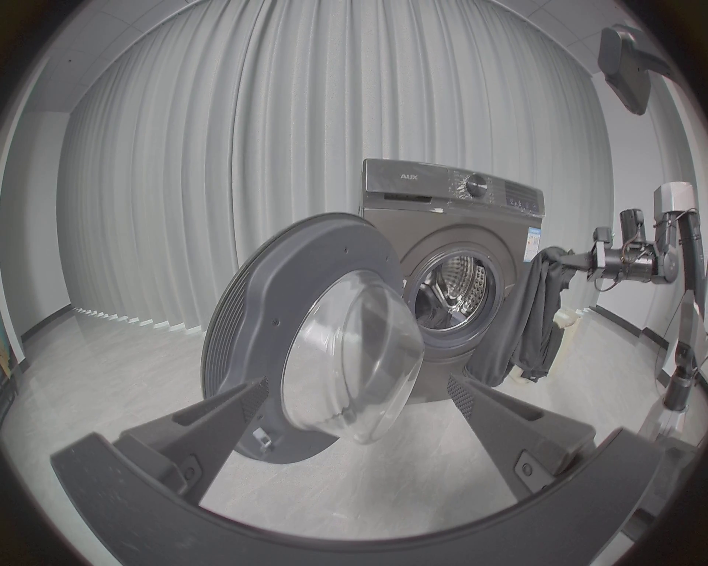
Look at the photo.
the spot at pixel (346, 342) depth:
23.3 centimeters
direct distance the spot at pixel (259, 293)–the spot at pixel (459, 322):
76.9 centimeters
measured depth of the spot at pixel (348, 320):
24.2 centimeters
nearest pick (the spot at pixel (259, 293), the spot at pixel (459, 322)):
the spot at pixel (259, 293)
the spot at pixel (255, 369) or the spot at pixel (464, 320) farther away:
the spot at pixel (464, 320)
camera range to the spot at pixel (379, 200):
44.3 centimeters
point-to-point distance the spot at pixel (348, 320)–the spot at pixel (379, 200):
32.7 centimeters
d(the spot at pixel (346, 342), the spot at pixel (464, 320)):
60.5 centimeters
